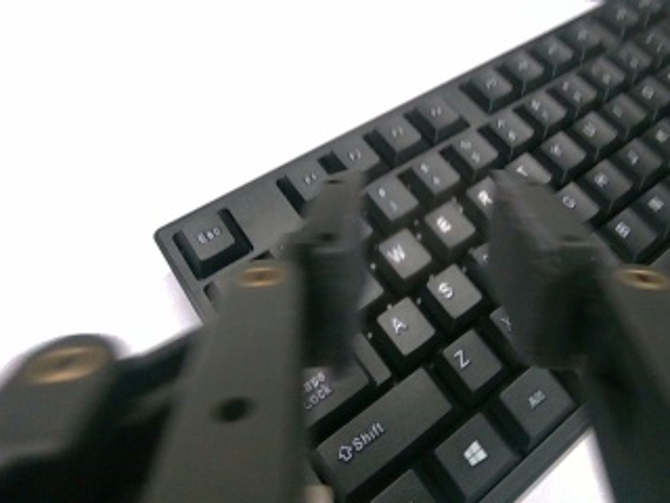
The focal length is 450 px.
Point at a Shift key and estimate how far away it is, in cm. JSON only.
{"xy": [371, 445], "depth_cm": 11.8}
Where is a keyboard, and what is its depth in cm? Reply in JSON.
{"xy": [658, 110], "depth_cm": 18.6}
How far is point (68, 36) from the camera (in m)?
0.21
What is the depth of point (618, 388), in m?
0.07
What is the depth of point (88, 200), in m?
0.17
